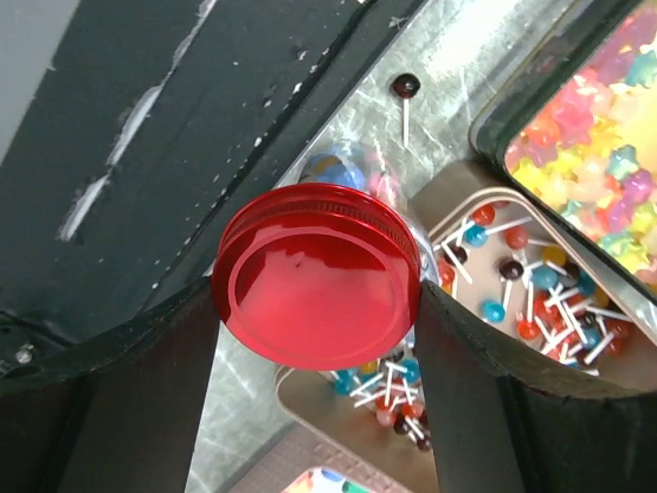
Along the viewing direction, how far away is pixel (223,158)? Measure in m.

0.28 metres

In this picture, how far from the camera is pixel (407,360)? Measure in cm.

33 centimetres

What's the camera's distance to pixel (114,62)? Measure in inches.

10 inches

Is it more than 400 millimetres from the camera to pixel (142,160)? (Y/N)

N

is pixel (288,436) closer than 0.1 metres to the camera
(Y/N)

N

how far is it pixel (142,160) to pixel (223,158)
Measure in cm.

5 centimetres

